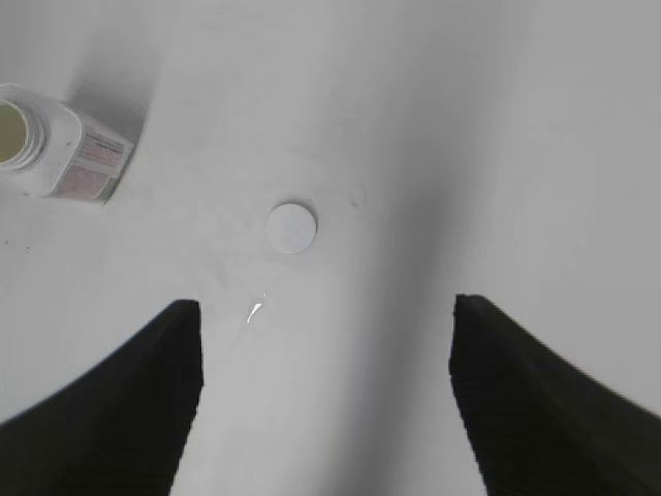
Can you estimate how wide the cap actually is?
4.1 cm
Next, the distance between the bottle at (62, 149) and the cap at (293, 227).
16.4 cm
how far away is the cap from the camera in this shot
39.0 cm
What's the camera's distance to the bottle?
29.4 cm
